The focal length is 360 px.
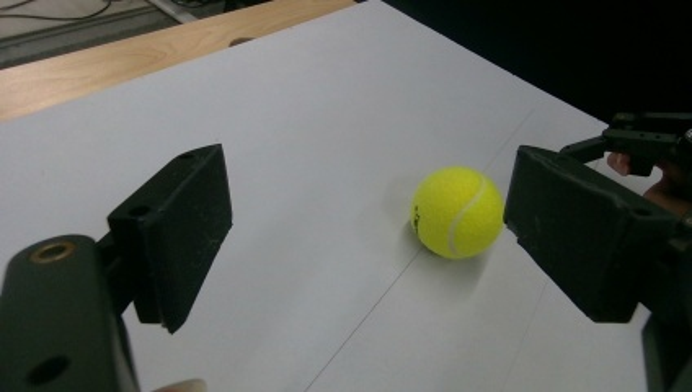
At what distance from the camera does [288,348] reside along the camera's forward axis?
0.208 m

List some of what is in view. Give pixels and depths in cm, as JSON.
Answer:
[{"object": "ball", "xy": [456, 213], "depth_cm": 23.3}]

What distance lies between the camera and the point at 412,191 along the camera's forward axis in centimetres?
31.2

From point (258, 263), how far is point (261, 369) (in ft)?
0.221

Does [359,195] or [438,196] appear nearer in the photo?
[438,196]

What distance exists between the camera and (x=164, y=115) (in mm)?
312

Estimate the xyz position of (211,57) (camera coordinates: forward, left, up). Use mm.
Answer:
(382, 146, 150)

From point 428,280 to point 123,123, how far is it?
279 millimetres

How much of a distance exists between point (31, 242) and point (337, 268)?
19.3 cm

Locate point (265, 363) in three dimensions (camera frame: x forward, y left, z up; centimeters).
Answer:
(20.1, 4.6, -9.5)

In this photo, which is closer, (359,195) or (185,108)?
(359,195)

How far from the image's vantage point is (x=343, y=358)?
0.212 metres

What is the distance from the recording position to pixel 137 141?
287 mm

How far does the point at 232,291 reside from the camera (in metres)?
0.224

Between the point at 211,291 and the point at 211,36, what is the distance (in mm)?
361

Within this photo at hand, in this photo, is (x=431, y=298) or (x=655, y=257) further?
(x=431, y=298)

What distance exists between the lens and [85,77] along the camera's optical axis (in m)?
0.356

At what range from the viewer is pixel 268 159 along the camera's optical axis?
30.2 centimetres
